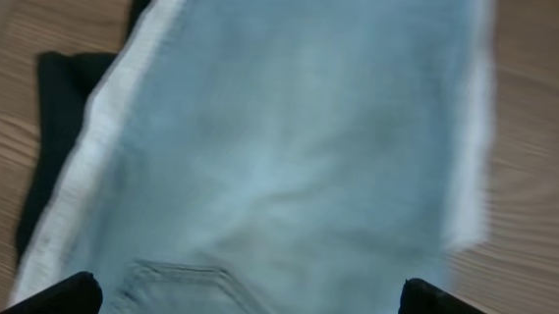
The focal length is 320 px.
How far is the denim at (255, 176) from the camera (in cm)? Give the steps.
Actual size ~ 27.3 cm
Opposite edges: (100, 176), (450, 176)
Size in pixels = 450 - 100 = 350 px
Distance from the camera = focal length * actual size / size in pixels = 320 * 27.3 / 350 = 25.0 cm
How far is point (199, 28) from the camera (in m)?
0.25
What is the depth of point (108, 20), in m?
0.30
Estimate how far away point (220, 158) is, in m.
0.24
